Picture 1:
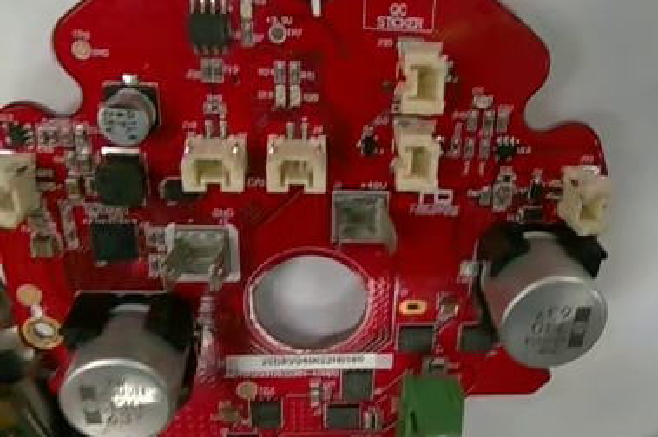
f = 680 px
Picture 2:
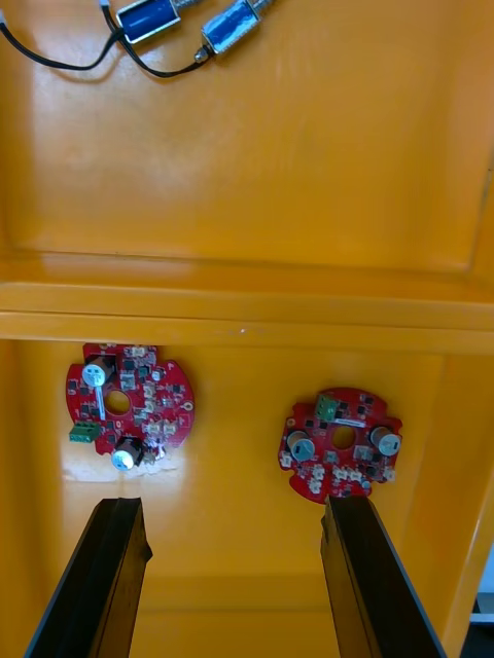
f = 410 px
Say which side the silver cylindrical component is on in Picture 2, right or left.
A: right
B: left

A

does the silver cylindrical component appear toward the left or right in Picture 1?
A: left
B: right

B

